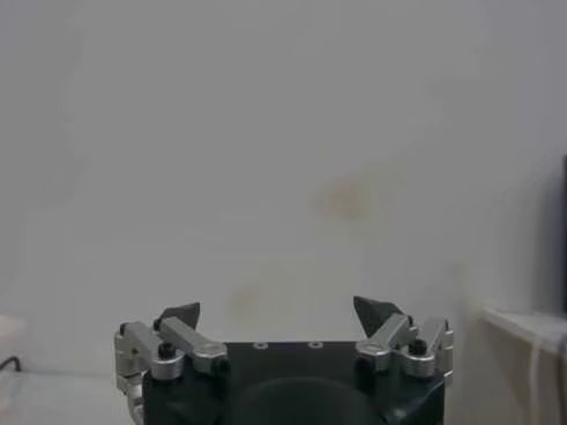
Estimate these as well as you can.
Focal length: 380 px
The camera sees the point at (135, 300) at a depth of 61 centimetres.
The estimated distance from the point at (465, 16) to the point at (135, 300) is 73 centimetres.
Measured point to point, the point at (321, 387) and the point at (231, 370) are 4 centimetres apart.
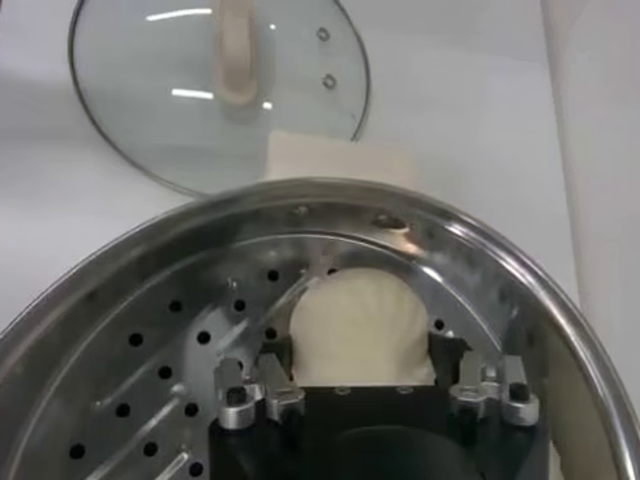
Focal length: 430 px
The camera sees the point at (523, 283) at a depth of 21 centimetres.
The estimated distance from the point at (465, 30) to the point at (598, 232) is 29 centimetres.
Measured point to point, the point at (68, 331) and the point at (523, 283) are 21 centimetres apart.
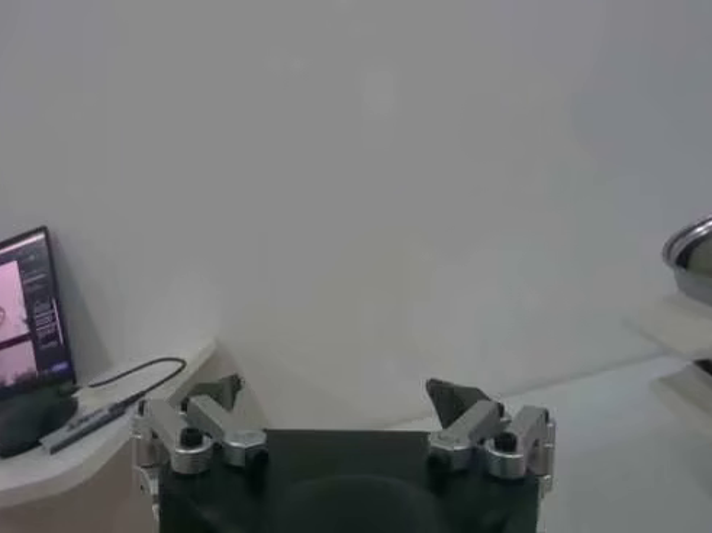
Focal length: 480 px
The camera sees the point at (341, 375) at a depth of 71 centimetres.
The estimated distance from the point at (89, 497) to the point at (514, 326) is 75 centimetres.
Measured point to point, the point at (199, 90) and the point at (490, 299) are 51 centimetres apart.
